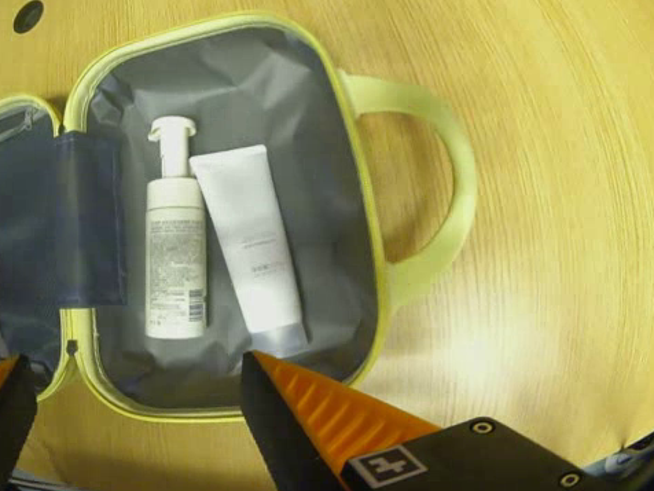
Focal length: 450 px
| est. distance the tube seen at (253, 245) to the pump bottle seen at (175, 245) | 2.2 inches |
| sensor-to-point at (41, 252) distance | 13.0 inches |
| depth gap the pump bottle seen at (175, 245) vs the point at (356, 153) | 1.9 inches |
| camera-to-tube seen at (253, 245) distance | 11.8 inches |
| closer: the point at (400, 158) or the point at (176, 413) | The point at (176, 413) |
